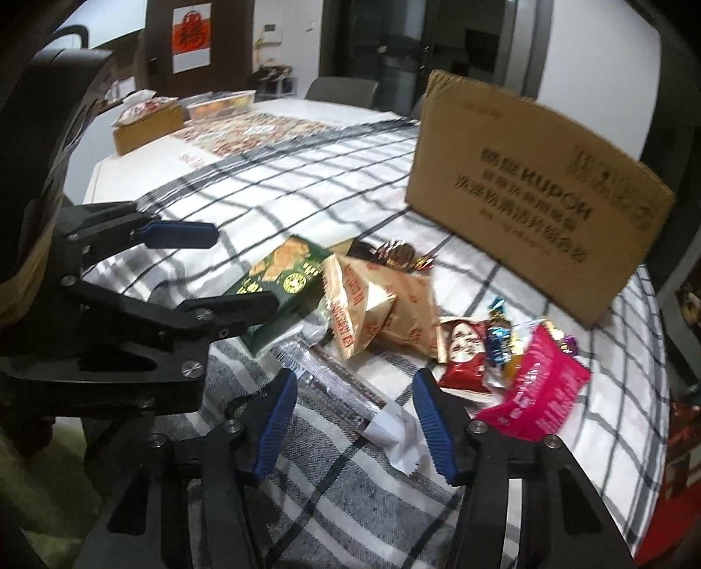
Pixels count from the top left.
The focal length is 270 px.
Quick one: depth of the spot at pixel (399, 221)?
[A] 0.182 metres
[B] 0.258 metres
[B] 0.258 metres
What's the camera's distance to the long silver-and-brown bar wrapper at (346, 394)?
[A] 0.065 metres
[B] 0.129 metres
[B] 0.129 metres
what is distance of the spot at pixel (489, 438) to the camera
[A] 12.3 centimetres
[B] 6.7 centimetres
[B] 6.7 centimetres
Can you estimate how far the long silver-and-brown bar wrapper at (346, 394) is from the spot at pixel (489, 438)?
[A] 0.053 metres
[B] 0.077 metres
[B] 0.077 metres
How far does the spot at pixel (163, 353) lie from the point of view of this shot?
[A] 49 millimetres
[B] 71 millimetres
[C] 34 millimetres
[B] 71 millimetres
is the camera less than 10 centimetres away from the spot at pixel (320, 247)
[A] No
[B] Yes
[A] No
